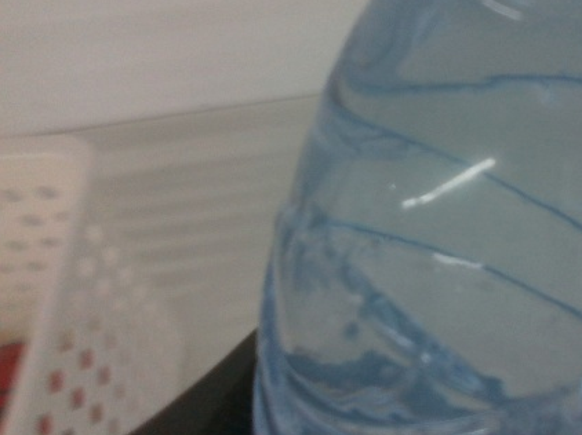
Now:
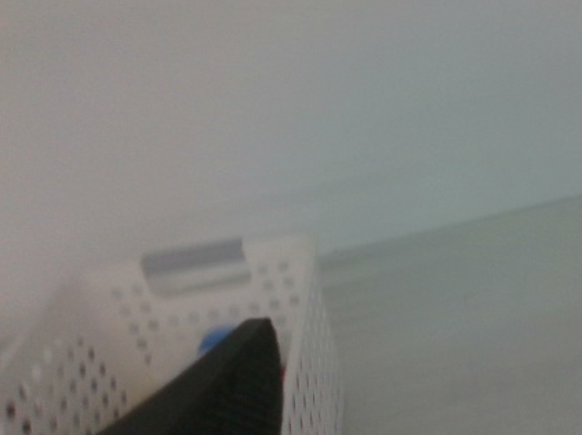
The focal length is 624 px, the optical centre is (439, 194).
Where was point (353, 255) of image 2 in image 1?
[212, 108]
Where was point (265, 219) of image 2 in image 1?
[72, 47]
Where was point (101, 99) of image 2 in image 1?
out of view
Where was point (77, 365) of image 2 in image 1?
out of view
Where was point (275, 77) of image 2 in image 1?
out of view
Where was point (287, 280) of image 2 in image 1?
[50, 203]
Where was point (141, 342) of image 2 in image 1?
out of view
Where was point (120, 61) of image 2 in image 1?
out of view
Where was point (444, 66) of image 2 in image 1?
out of view
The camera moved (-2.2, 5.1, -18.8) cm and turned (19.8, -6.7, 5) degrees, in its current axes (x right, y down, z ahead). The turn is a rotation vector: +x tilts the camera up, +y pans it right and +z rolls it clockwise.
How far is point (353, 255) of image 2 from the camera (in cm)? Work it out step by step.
Same point in image 1: (212, 108)
Lens distortion: small
Without the rotation = (212, 108) rotated by (-19.8, 6.7, -5) degrees = (292, 342)
Disparity in y = 342 - 255 = 87 px
Pixels from centre = 342 - 194 = 148 px
Depth = (focal length · move down - pixels from centre · move ahead) / disparity = (624 · 5.1 - 148 · (-18.8)) / 87 = (3182.4 - (-2782.4)) / 87 = 5964.8 / 87 = 68.6 cm
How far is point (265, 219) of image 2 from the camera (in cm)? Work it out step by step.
Same point in image 1: (72, 47)
Lens distortion: small
Without the rotation = (72, 47) rotated by (-19.8, 6.7, -5) degrees = (167, 295)
Disparity in x = 167 - 265 = -98 px
Pixels from centre = 167 - 439 = -272 px
Depth = (focal length · move right - pixels from centre · move ahead) / disparity = (624 · (-2.2) - (-272) · (-18.8)) / (-98) = (-1372.8 - 5113.6) / (-98) = -6486.4 / (-98) = 66.2 cm
